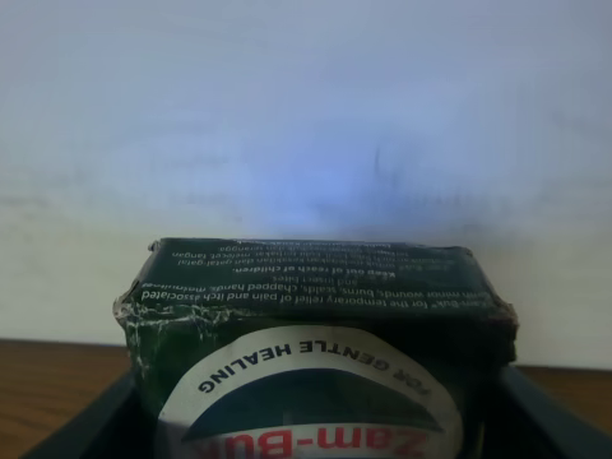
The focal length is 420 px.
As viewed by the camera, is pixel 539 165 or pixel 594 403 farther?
pixel 594 403

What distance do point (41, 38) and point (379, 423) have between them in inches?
6.60

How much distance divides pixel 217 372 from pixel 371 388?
0.02 meters

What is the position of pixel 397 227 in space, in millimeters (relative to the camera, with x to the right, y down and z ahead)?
(42, -1, 193)

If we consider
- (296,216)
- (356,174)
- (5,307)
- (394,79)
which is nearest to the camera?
(394,79)

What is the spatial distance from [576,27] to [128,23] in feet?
0.48

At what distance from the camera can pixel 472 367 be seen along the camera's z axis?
67 millimetres

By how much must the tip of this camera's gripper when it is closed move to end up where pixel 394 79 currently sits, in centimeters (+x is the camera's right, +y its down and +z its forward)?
(3.3, -8.7, 4.9)

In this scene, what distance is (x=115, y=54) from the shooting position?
14.8cm

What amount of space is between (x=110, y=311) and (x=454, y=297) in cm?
25.6

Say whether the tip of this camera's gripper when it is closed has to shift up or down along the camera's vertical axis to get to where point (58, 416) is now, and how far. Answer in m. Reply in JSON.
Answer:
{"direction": "down", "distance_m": 0.088}

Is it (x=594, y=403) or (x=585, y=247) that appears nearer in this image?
(x=585, y=247)

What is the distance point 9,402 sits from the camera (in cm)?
27.6

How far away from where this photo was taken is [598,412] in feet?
0.82

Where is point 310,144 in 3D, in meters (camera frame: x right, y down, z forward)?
(0.002, -0.034, 0.166)

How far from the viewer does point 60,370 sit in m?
0.29

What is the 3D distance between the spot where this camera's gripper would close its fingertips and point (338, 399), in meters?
0.03

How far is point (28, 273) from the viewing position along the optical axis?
25.0 cm

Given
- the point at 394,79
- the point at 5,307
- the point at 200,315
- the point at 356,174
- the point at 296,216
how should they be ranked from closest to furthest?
the point at 200,315 → the point at 394,79 → the point at 356,174 → the point at 296,216 → the point at 5,307

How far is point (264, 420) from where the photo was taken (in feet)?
0.22

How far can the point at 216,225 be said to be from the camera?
0.671ft

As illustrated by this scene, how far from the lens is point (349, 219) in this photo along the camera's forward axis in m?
0.19

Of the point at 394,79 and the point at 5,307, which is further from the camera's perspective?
the point at 5,307

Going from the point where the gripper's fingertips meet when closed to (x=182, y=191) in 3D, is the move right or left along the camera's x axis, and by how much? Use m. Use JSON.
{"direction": "left", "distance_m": 0.055}

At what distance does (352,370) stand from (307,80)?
0.11 meters

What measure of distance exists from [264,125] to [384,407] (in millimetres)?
122

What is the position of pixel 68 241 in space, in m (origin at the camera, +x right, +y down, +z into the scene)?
(-0.131, 0.007, 0.224)
